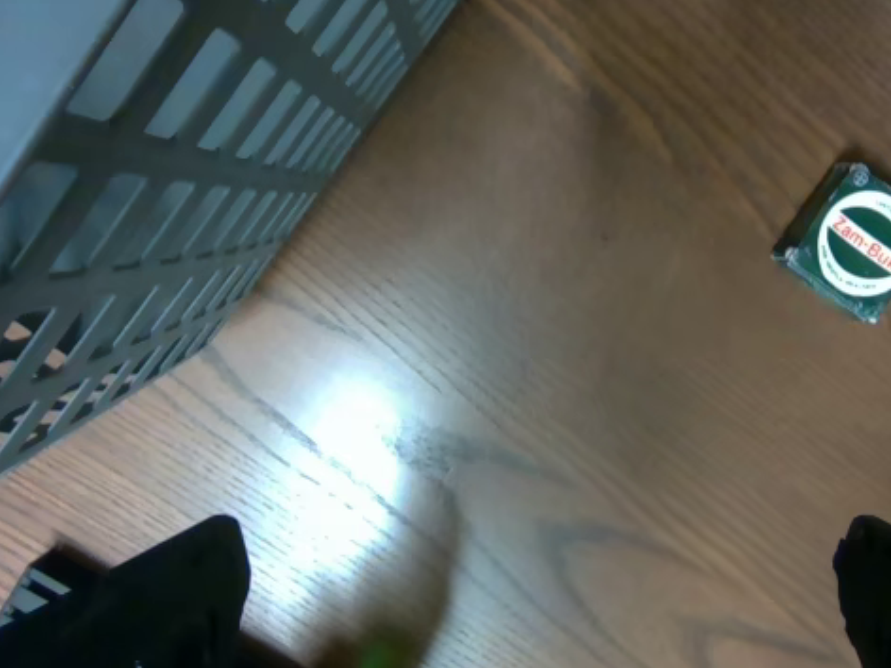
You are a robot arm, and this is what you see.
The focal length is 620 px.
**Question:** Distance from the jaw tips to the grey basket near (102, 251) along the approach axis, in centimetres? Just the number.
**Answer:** 7.1

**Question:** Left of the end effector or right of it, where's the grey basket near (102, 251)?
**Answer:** left

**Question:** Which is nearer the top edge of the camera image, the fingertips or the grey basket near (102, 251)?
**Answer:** the grey basket near (102, 251)

